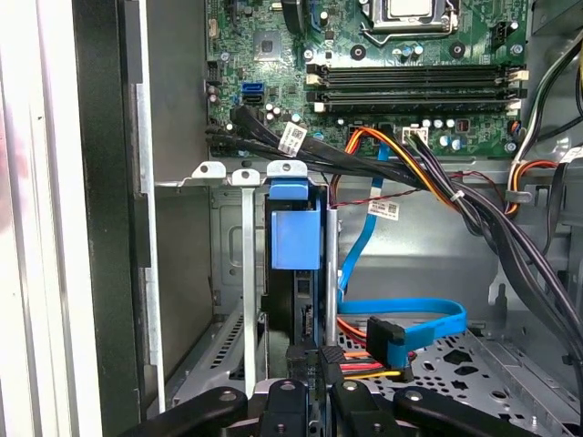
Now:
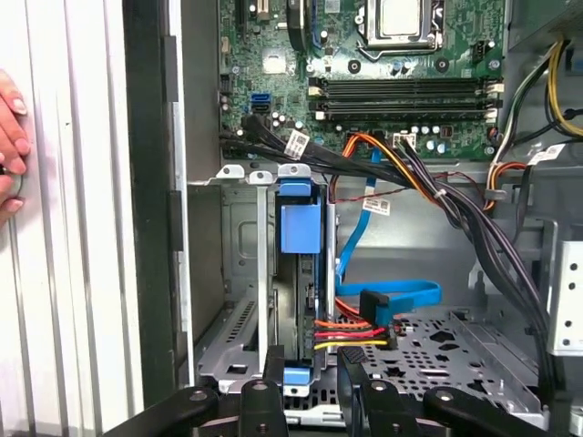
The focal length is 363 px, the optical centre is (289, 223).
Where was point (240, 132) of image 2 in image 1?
[229, 126]
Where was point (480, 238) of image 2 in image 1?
[506, 248]
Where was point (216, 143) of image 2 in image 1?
[202, 139]
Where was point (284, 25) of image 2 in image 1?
[279, 5]
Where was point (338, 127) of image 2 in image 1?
[340, 121]
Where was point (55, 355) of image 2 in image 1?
[28, 372]
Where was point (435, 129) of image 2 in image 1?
[450, 123]
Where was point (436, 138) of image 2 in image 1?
[450, 133]
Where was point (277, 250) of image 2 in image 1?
[267, 265]
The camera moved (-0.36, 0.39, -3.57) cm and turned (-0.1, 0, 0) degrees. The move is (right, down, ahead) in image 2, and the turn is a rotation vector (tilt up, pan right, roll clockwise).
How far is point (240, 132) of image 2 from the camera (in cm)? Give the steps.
Match in image 1: (229, 126)
Lens distortion: small
With the camera's turn undone = (229, 126) rotated by (0.1, 0, 0) degrees = (229, 125)
Disparity in x = 229 - 240 = -11 px
Pixels from centre = 229 - 289 = -60 px
Depth = (focal length * move right - pixels from centre * move ahead) / disparity = (363 * (-0.36) - (-60) * (-3.57)) / (-11) = (-130.68 - 214.2) / (-11) = -344.88 / (-11) = 31.4 cm
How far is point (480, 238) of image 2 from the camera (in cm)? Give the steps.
Match in image 1: (506, 248)
Lens distortion: small
With the camera's turn undone = (506, 248) rotated by (0.1, 0, 0) degrees = (506, 247)
Disparity in x = 506 - 480 = 26 px
Pixels from centre = 506 - 289 = 217 px
Depth = (focal length * move right - pixels from centre * move ahead) / disparity = (363 * (-0.36) - 217 * (-3.57)) / 26 = (-130.68 - (-774.69)) / 26 = 644.01 / 26 = 24.8 cm
